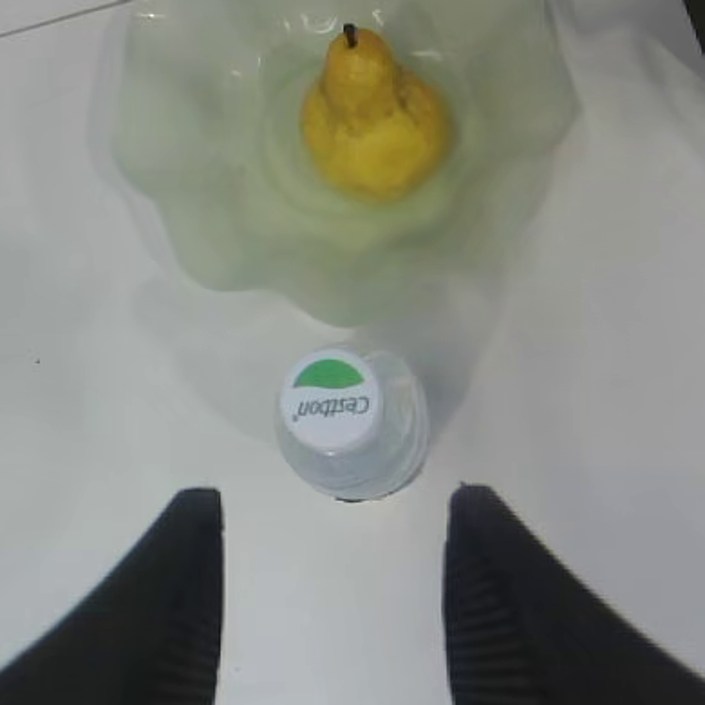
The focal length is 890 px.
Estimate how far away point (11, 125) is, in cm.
49.9
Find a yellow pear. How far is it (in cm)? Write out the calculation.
Location: (376, 125)
Endpoints: (321, 76), (424, 178)
Size in pixels = sqrt((424 - 321)^2 + (178 - 76)^2) = 145 px
Actual size: about 7.0 cm
Depth = focal length * actual size / size in pixels = 890 * 7.0 / 145 = 43.0 cm
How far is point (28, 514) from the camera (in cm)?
45.5
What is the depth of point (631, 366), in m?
0.43
